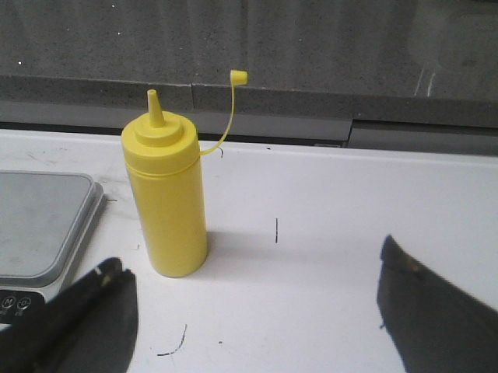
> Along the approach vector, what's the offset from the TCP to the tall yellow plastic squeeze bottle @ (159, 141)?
7.3 inches forward.
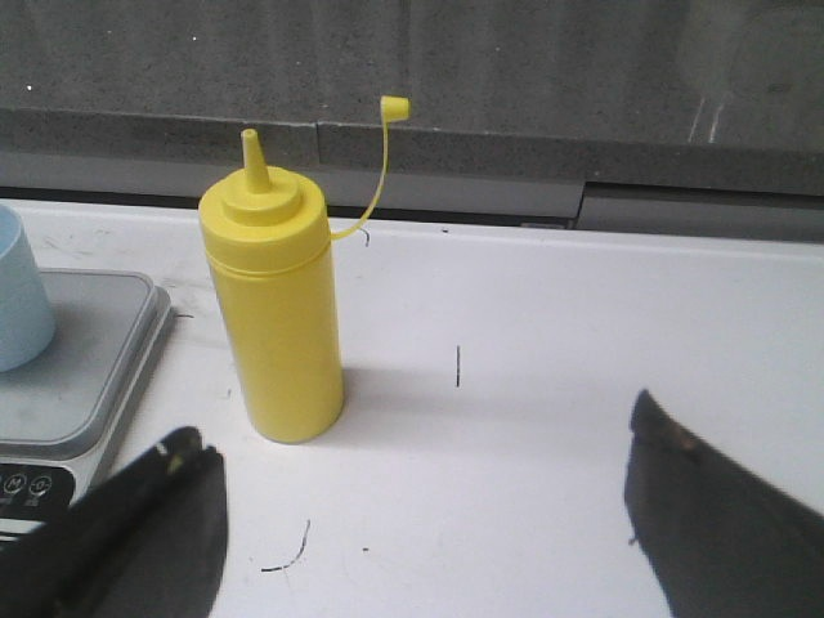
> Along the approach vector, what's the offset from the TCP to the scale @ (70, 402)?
9.0 inches forward.
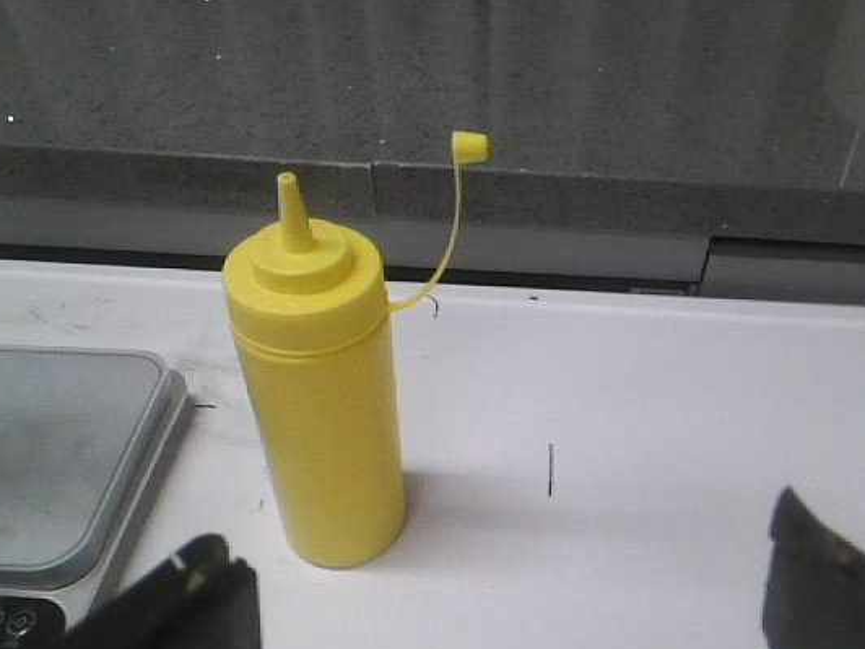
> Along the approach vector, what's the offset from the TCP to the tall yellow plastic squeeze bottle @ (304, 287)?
7.3 inches forward.
